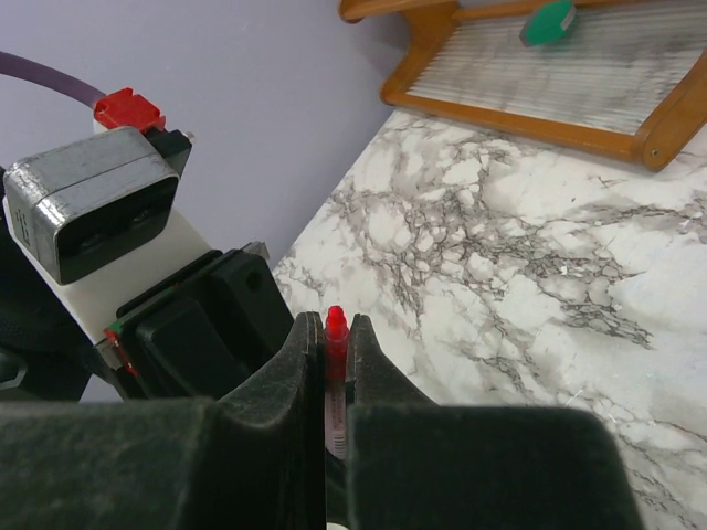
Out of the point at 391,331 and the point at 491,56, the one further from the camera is the point at 491,56.
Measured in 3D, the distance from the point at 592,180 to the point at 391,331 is 23.8cm.
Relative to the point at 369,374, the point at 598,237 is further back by 25.3cm.
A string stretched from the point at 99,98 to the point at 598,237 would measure 34.4cm.
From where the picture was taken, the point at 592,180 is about 37.5cm away.
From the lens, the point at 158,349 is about 14.3cm away.
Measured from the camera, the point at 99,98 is 15.2cm away.
